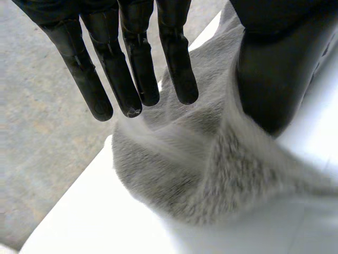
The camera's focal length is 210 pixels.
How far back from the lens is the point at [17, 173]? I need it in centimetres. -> 49.2 centimetres
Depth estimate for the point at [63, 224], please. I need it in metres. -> 0.418 metres
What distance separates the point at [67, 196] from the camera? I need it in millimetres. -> 511 millimetres
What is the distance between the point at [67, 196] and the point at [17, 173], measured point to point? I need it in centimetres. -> 12.7 centimetres
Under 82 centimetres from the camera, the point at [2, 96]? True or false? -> True
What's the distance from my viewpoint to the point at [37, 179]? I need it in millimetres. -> 511 millimetres
